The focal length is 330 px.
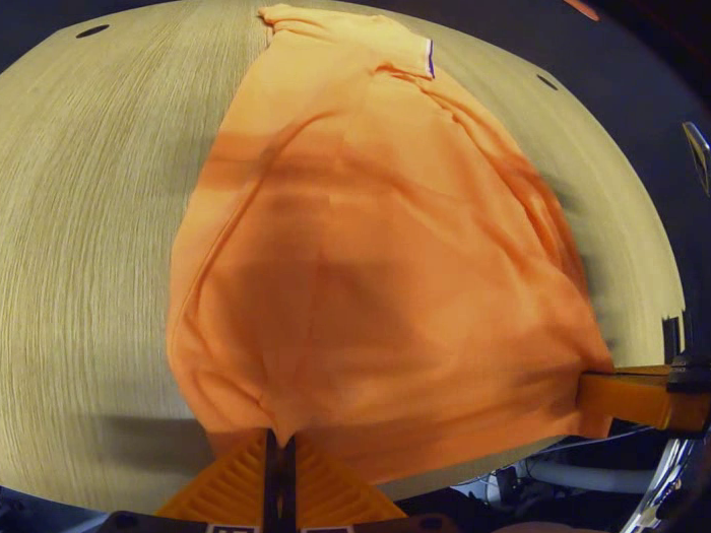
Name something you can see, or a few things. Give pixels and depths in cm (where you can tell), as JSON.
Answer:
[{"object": "pale wood worktop", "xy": [36, 257], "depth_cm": 10.9}, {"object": "shirt", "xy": [372, 257]}]

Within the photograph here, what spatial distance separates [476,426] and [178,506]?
16.2 centimetres

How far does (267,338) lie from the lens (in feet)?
0.45

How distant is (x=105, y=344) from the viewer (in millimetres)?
112

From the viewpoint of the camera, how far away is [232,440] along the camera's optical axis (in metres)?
0.11

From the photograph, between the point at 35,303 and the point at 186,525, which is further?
the point at 35,303

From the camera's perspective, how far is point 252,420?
120mm

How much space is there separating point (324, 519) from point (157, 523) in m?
0.05

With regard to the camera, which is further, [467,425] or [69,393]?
[467,425]

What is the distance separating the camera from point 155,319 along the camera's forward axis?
0.12 meters

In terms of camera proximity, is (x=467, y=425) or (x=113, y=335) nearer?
(x=113, y=335)

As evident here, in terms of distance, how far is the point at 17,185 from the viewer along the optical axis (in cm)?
11.4

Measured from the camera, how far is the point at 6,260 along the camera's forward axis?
0.329ft

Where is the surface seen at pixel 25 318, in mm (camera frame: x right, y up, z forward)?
(-163, -23, 98)

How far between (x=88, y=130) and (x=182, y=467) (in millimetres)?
239

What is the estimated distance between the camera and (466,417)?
0.16 meters

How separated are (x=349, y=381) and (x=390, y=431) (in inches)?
1.54

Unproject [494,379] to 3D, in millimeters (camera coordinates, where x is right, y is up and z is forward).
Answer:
(85, -70, 169)
